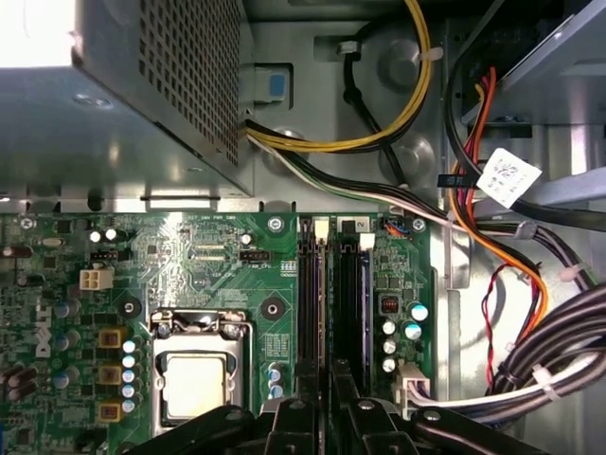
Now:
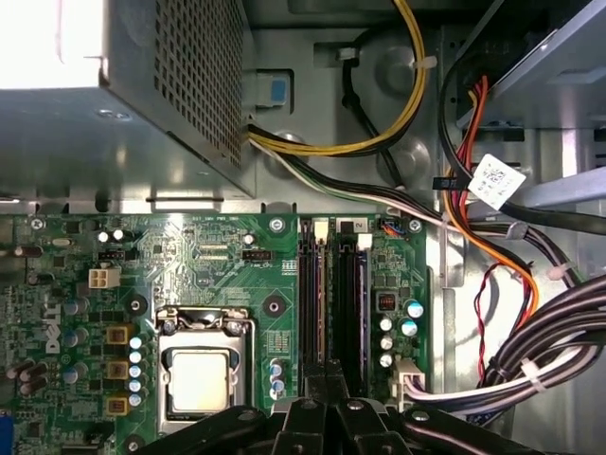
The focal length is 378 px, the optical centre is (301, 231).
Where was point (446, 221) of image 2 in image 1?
[451, 220]
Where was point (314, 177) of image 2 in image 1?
[315, 175]
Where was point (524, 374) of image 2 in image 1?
[535, 381]
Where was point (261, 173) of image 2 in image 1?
[260, 171]
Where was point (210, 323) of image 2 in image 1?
[206, 326]
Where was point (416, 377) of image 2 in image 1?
[420, 383]
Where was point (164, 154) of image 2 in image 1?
[155, 149]
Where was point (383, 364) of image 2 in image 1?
[386, 369]
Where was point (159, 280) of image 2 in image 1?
[153, 281]
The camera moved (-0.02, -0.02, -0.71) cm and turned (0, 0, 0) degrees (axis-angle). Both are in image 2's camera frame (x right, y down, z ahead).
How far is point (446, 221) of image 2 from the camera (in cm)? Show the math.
In image 1: (451, 220)
Lens distortion: small
Corrected for the turn = (451, 220) rotated by (0, 0, 0) degrees = (451, 220)
Shift in x = 451 − 446 = 5 px, too small to triangulate
Depth ≈ 18.1 cm
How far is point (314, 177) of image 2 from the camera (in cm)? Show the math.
In image 1: (315, 175)
Lens distortion: small
Corrected for the turn = (315, 175) rotated by (0, 0, 0) degrees = (315, 175)
Shift in y = 175 − 177 = -2 px, too small to triangulate
Depth ≈ 19.4 cm
